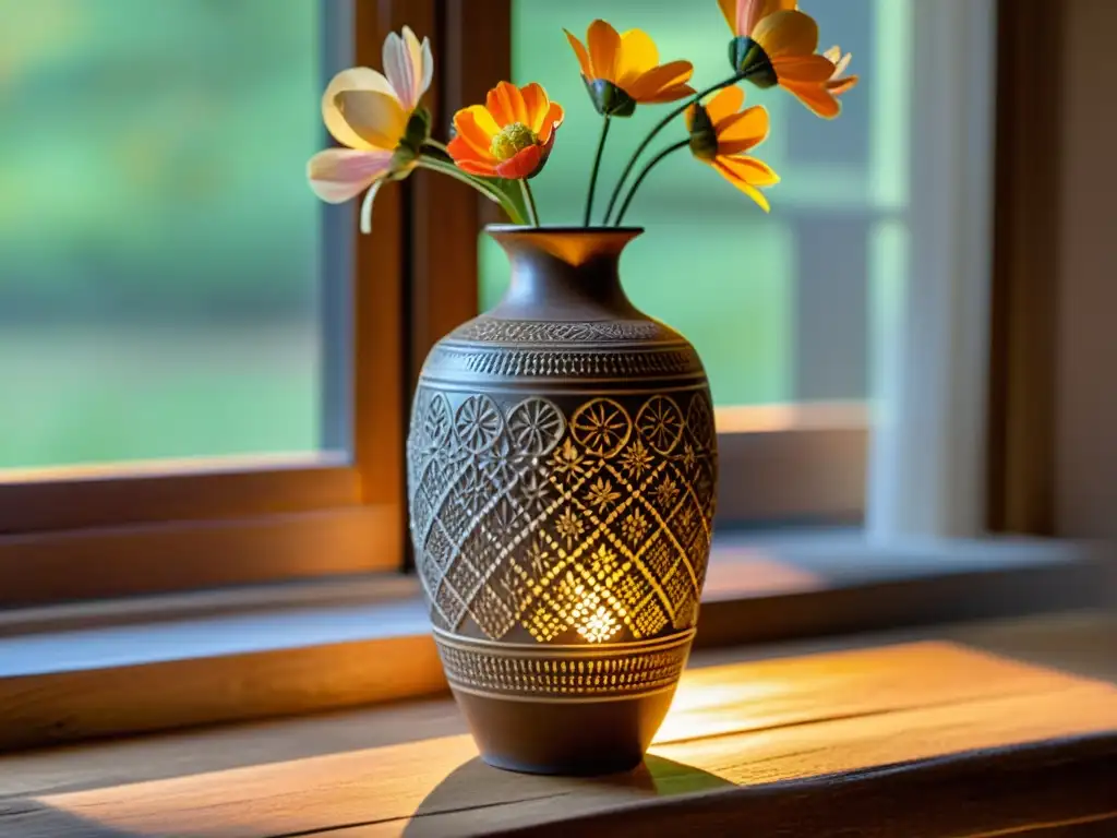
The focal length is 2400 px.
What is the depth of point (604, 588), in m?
1.07
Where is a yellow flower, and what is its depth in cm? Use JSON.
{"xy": [373, 119], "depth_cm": 111.6}
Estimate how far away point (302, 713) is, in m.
1.24
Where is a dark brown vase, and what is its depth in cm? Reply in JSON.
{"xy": [564, 509], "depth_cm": 106.1}
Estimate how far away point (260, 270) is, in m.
1.39
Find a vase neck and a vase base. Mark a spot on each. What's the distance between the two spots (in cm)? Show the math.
Vase neck: pixel (564, 274), depth ≈ 109.2 cm
Vase base: pixel (563, 732), depth ≈ 110.4 cm
Offset across the image ≈ 21.0 cm
Depth offset = 110.4 − 109.2 = 1.2 cm
Distance = √(offset across the image² + depth offset²) = √(21.0² + 1.2²) = 21.0 cm
